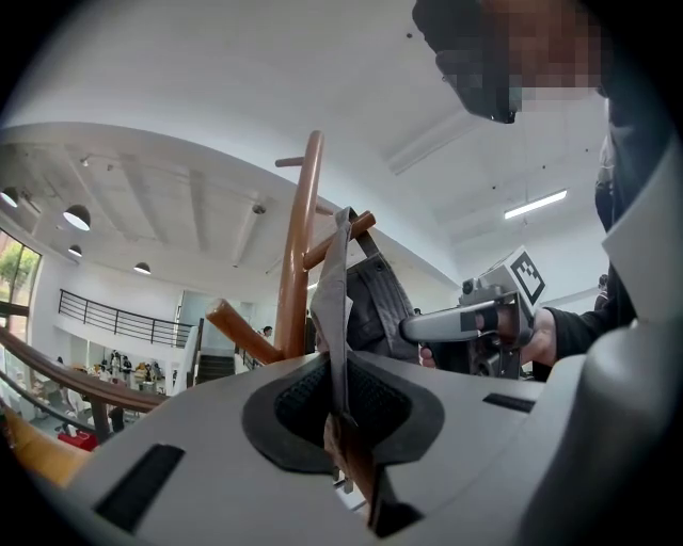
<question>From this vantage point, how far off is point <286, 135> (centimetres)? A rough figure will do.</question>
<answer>102 cm</answer>
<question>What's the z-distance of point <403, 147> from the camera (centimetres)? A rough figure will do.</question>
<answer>177 cm</answer>
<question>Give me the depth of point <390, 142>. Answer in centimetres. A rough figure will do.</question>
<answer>175 cm</answer>
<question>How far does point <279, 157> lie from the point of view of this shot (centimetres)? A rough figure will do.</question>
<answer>90 cm</answer>
